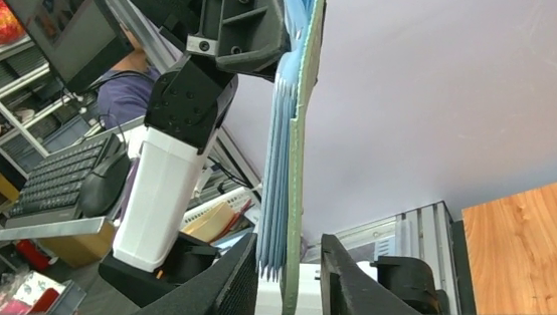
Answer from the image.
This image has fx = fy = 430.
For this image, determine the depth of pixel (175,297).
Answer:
About 3.6 inches
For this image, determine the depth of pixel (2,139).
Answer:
About 156.1 inches
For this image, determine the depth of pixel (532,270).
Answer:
About 21.2 inches
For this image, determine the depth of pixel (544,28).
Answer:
About 22.6 inches
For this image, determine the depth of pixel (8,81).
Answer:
About 159.5 inches
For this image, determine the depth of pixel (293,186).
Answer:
About 5.0 inches
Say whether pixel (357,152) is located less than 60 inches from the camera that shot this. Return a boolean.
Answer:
True
